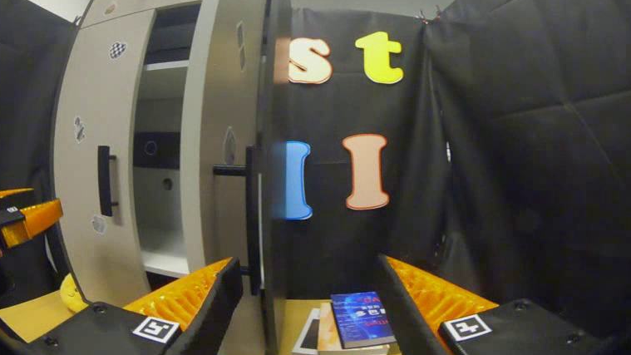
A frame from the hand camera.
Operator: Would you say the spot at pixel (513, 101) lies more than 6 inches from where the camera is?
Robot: Yep.
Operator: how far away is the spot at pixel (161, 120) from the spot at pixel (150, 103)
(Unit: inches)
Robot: I get 2.0 inches.
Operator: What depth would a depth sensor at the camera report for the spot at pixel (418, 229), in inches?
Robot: Somewhere near 20.9 inches.
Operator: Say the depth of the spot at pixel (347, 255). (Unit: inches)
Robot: It's 21.3 inches away.
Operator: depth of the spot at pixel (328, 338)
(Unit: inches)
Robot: Roughly 11.9 inches.
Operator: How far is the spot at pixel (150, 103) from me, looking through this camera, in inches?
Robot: About 17.6 inches.
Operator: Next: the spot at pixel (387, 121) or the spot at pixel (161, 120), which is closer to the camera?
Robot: The spot at pixel (161, 120) is closer.
